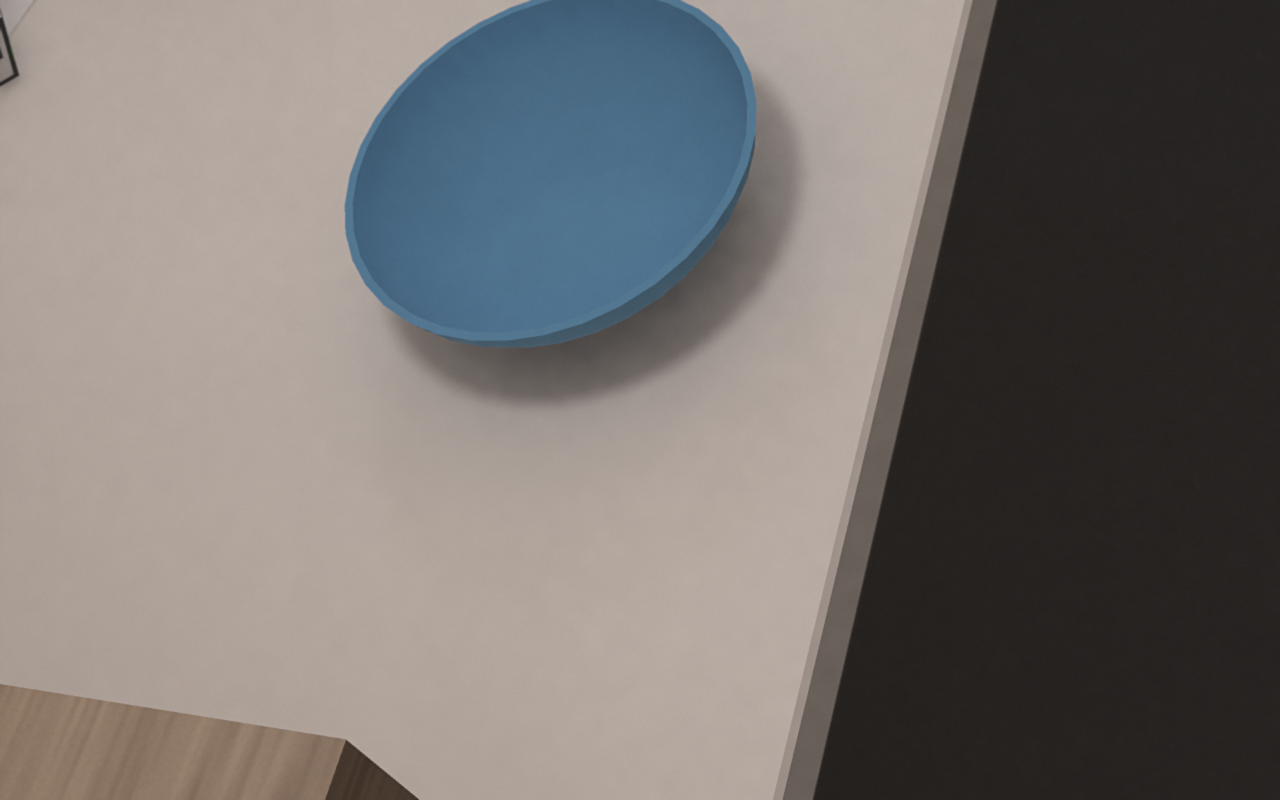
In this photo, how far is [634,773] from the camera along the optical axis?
0.534 metres

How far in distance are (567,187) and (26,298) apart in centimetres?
22.1

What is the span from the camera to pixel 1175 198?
1.302 m

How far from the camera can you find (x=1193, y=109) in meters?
1.335

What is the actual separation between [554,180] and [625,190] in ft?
0.093

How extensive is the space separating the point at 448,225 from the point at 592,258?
0.187ft

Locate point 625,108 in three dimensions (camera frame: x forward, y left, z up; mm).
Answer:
(659, 5, 101)

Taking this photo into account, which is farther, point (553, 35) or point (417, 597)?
point (553, 35)

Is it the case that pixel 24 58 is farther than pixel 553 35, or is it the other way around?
pixel 24 58

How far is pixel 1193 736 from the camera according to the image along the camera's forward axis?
110.6 centimetres

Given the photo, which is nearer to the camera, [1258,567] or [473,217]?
[473,217]

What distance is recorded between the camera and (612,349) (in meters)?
0.614

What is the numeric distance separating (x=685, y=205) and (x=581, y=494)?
0.108m

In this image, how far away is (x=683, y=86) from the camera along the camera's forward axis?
0.645 m

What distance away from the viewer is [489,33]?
2.170 ft

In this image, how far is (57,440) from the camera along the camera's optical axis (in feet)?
2.218

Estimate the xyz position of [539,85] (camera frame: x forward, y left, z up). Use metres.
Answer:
(0.668, 0.035, 0.111)
